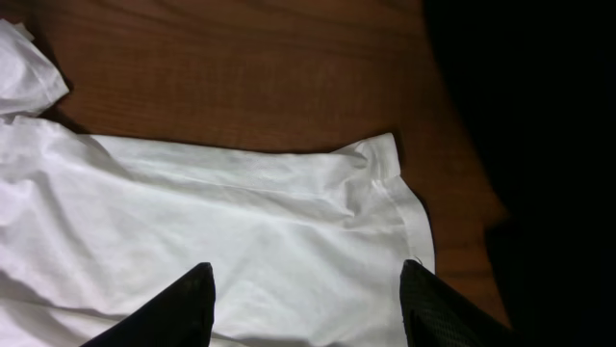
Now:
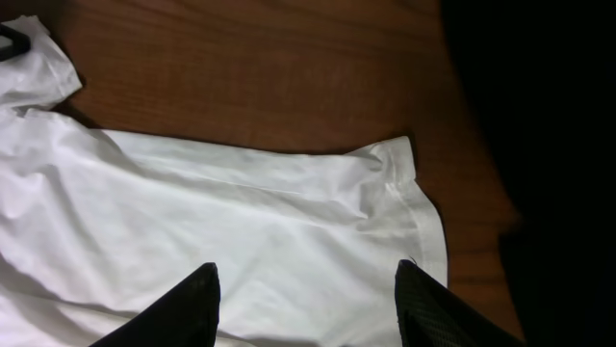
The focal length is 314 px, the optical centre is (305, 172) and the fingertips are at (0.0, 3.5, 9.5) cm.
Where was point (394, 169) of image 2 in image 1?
[378, 166]
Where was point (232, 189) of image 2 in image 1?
[219, 190]
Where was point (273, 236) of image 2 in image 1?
[262, 236]
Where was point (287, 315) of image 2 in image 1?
[277, 314]
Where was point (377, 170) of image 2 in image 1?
[362, 167]
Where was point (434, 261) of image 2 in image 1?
[421, 257]
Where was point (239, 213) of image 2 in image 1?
[227, 214]
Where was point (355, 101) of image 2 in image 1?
[340, 100]
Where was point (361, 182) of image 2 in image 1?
[347, 180]
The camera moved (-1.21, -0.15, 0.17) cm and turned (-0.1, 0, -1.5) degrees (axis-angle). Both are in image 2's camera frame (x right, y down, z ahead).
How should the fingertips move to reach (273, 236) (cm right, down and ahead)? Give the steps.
In image 1: (262, 236)
Lens distortion: small
Corrected for the turn = (262, 236) rotated by (0.1, 0, 1.5) degrees = (260, 234)
Disparity in x = 260 − 273 = -13 px
Pixels from centre = 260 − 305 = -45 px
Depth = (focal length × move right − pixels from centre × move ahead) / disparity = (314 × (-1.21) − (-45) × 0.17) / (-13) = (-379.94 − (-7.65)) / (-13) = -372.29 / (-13) = 28.6 cm
Right of the camera = (x − centre x) × depth / focal length = (273 − 305) × 28.6 / 314 = -2.9 cm
Down from the camera = (y − centre y) × depth / focal length = (236 − 172) × 28.6 / 314 = 5.8 cm
Offset = (right, down, depth) − fingertips = (-2.9, 5.8, 28.6) − (0.0, 3.5, 9.5) = (-2.9, 2.3, 19.1) cm
Between the fingers? no
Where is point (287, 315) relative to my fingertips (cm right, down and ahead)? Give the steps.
In image 1: (277, 314)
Lens distortion: small
Corrected for the turn = (277, 314) rotated by (0.1, 0, 1.5) degrees = (273, 313)
Disparity in x = 273 − 287 = -14 px
Pixels from centre = 273 − 305 = -32 px
Depth = (focal length × move right − pixels from centre × move ahead) / disparity = (314 × (-1.21) − (-32) × 0.17) / (-14) = (-379.94 − (-5.44)) / (-14) = -374.5 / (-14) = 26.8 cm
Right of the camera = (x − centre x) × depth / focal length = (287 − 305) × 26.8 / 314 = -1.5 cm
Down from the camera = (y − centre y) × depth / focal length = (315 − 172) × 26.8 / 314 = 12.2 cm
Offset = (right, down, depth) − fingertips = (-1.5, 12.2, 26.8) − (0.0, 3.5, 9.5) = (-1.5, 8.7, 17.3) cm
Between the fingers? no
